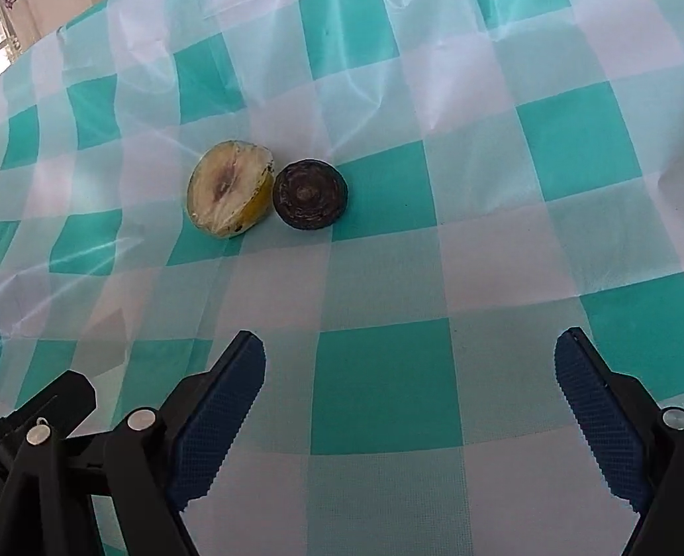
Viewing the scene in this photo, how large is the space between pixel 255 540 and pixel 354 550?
0.126ft

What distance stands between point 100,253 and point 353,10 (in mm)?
245

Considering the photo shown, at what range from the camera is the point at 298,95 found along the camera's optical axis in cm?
24.1

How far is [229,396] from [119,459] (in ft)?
0.119

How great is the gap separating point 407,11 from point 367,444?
0.772 ft

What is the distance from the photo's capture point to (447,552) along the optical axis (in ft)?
0.361

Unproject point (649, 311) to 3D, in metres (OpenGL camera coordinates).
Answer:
(0.128, -0.018, -0.136)

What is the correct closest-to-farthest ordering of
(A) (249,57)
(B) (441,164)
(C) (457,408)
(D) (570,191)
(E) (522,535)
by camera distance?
1. (E) (522,535)
2. (C) (457,408)
3. (D) (570,191)
4. (B) (441,164)
5. (A) (249,57)

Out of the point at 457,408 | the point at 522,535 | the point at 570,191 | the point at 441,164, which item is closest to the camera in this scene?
the point at 522,535

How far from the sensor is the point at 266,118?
25.5 centimetres

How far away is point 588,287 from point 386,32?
7.39 inches

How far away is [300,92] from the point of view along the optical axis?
240 mm

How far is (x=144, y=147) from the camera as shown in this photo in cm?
27.7

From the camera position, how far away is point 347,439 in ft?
0.483

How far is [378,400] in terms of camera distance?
0.154 m

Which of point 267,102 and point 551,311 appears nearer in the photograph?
point 551,311

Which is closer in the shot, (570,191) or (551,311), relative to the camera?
(551,311)

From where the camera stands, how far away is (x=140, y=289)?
0.242 m

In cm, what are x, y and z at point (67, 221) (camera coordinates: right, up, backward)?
(-22.6, 3.6, -27.5)

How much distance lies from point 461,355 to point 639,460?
0.099m

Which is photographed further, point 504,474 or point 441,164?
point 441,164

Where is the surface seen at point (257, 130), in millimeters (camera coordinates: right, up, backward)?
(-59, 97, -260)

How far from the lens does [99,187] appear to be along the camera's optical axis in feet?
0.925
